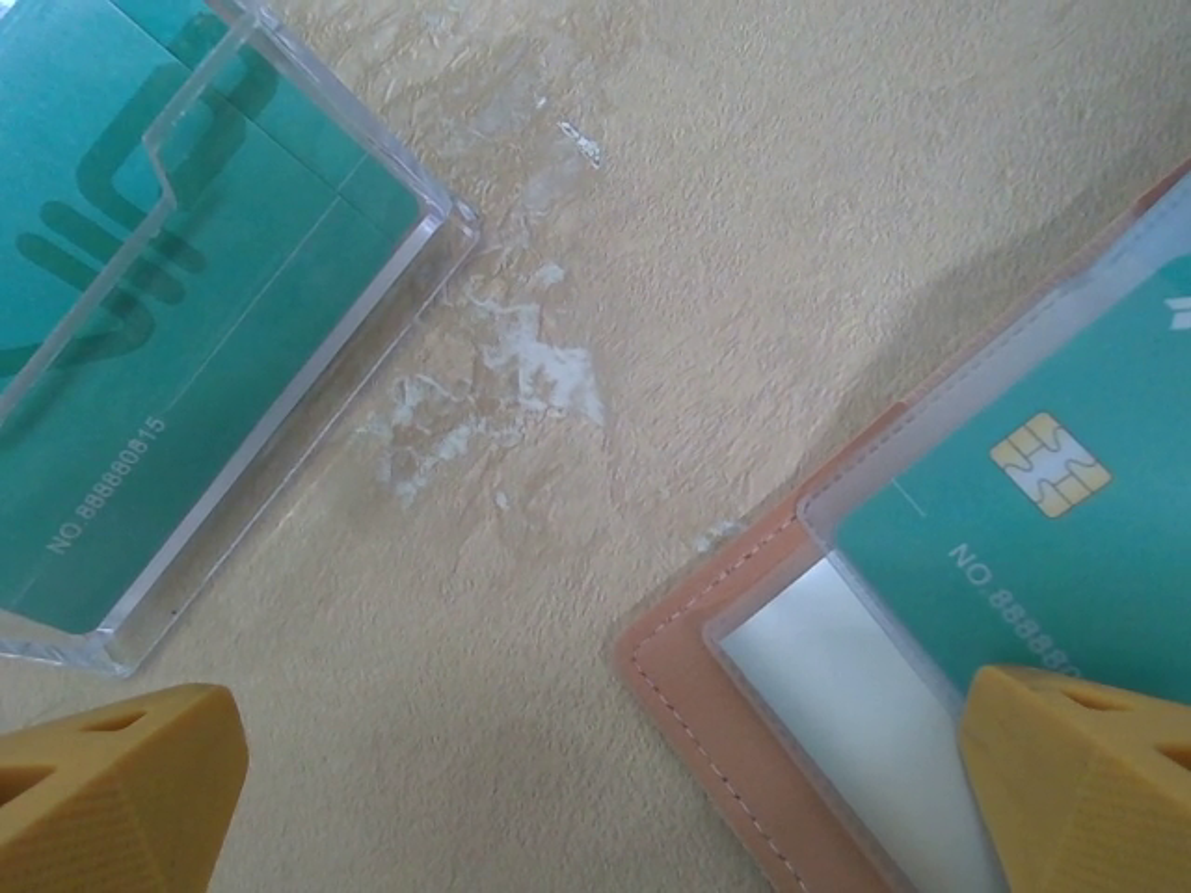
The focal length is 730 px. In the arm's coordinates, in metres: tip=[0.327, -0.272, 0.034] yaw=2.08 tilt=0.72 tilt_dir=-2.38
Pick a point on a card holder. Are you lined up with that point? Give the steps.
Card holder: pixel (719, 745)
Where the gripper would land if lowered vertically: (618, 693)
Gap right in the picture ≈ 0.015 m
Gap up in the picture ≈ -0.006 m
Picture right, in the arm's axes = (cos(yaw), sin(yaw)) = (cos(2.08), sin(2.08)) = (-0.487, 0.873)
Picture up, in the arm's axes = (-sin(yaw), cos(yaw)) = (-0.873, -0.487)
Move = gap right · picture right + gap up · picture up = 0.015 · (-0.487, 0.873) + (-0.006) · (-0.873, -0.487) = (-0.002, 0.016) m
Goal = tip + move = (0.327, -0.272) + (-0.002, 0.016) = (0.325, -0.256) m
Distance to move = √((-0.002)² + 0.016²) = 0.016 m
Lined up (within 0.02 m)? 0.016 < 0.02, so yes
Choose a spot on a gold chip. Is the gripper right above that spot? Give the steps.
Gold chip: pixel (1052, 466)
Where the gripper would land if lowered vertically: (618, 693)
Gap right in the picture ≈ 0.058 m
Gap up in the picture ≈ 0.030 m
Picture right, in the arm's axes = (cos(yaw), sin(yaw)) = (cos(2.08), sin(2.08)) = (-0.487, 0.873)
Picture up, in the arm's axes = (-sin(yaw), cos(yaw)) = (-0.873, -0.487)
Move = gap right · picture right + gap up · picture up = 0.058 · (-0.487, 0.873) + 0.030 · (-0.873, -0.487) = (-0.054, 0.036) m
Goal = tip + move = (0.327, -0.272) + (-0.054, 0.036) = (0.273, -0.236) m
Distance to move = √((-0.054)² + 0.036²) = 0.065 m
Lined up (within 0.02 m)? 0.065 ≥ 0.02, so no
